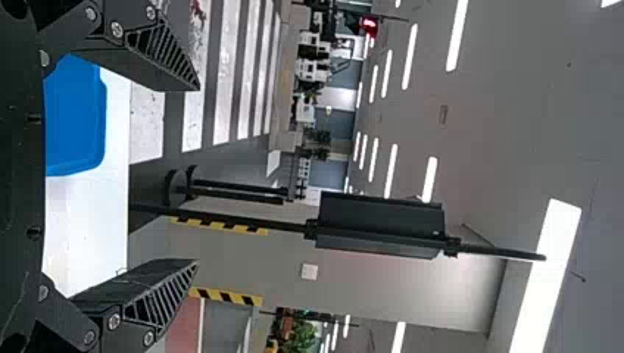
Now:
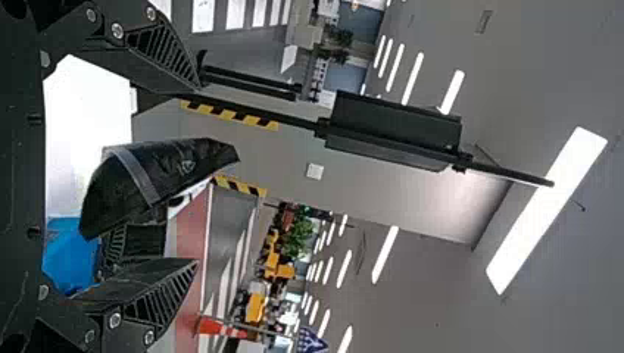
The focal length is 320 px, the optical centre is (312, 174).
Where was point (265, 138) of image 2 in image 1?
[255, 245]
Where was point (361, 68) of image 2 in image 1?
[342, 162]
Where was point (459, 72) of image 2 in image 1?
[433, 159]
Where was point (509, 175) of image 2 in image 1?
[501, 254]
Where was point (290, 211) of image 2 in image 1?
[289, 315]
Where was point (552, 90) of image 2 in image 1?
[518, 168]
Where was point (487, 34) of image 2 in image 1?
[449, 125]
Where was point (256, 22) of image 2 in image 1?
[241, 135]
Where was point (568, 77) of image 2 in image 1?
[528, 155]
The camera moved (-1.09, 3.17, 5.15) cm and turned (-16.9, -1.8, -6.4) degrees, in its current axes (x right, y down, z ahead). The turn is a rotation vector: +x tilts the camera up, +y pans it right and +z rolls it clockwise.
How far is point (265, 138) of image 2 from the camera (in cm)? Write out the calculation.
Match in image 1: (255, 245)
Lens distortion: small
Without the rotation = (255, 245) rotated by (16.9, 1.8, 6.4) degrees = (264, 143)
Shift in y = 143 - 138 = 5 px, too small to triangulate
Depth by eye ≈ 247.9 cm
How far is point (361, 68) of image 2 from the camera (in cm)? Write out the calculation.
Match in image 1: (342, 162)
Lens distortion: small
Without the rotation = (342, 162) rotated by (16.9, 1.8, 6.4) degrees = (361, 68)
Shift in x = 361 - 361 = 0 px, too small to triangulate
Depth by eye ≈ 1185.5 cm
